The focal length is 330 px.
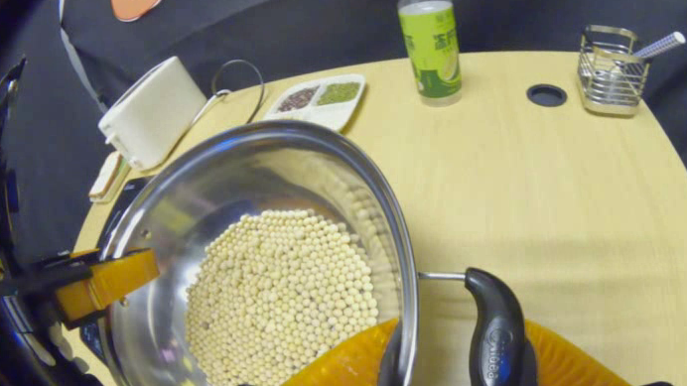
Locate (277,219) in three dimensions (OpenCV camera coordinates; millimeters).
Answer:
(-57, 25, 264)

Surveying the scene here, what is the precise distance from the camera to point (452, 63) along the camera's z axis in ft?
1.14

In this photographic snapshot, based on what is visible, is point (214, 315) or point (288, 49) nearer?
point (214, 315)

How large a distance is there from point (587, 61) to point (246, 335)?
0.49 metres

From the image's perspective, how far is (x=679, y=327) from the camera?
0.12 metres

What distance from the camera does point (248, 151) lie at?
0.781ft

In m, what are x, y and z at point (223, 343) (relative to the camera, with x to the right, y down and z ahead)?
(-0.107, 0.131, 0.218)

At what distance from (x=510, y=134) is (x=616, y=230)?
177mm

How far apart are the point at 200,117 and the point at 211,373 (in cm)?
60.1

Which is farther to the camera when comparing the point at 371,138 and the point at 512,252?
the point at 371,138

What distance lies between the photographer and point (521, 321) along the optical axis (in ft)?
0.33

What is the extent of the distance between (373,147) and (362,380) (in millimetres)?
330

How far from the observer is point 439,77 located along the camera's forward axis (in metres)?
0.36

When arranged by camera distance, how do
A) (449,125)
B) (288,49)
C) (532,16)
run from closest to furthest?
(449,125) < (532,16) < (288,49)

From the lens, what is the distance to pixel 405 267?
0.12 metres

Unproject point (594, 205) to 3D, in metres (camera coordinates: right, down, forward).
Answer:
(0.230, 0.013, 0.227)

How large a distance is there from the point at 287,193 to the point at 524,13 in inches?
22.81

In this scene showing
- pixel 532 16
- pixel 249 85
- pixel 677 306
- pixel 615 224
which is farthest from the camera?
pixel 249 85

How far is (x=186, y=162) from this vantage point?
0.26 m

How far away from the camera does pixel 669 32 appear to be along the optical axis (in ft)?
0.98

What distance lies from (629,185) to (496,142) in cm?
16.1

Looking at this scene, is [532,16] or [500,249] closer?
[500,249]

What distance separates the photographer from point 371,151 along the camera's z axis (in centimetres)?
38.7
